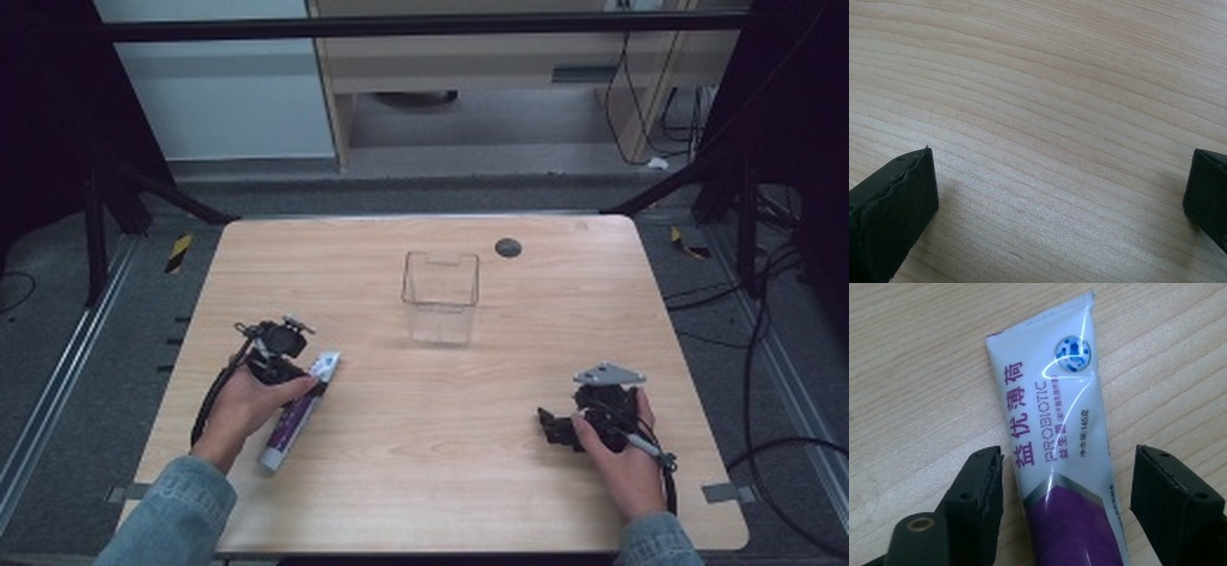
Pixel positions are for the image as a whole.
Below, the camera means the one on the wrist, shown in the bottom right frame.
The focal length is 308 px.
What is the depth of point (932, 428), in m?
0.124
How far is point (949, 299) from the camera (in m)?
0.129
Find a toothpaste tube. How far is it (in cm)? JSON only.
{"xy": [1057, 460], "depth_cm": 10.1}
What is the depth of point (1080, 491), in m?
0.104
